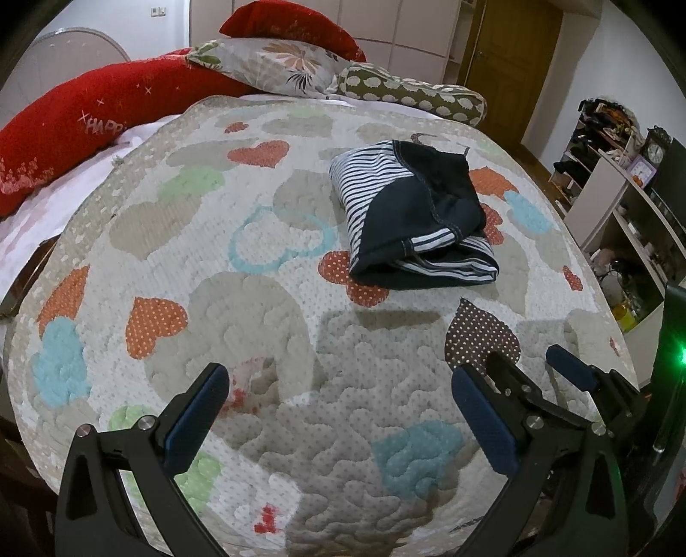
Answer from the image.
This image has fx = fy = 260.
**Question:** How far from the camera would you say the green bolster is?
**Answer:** 0.536 m.

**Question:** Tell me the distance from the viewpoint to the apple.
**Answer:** Can't see any apple.

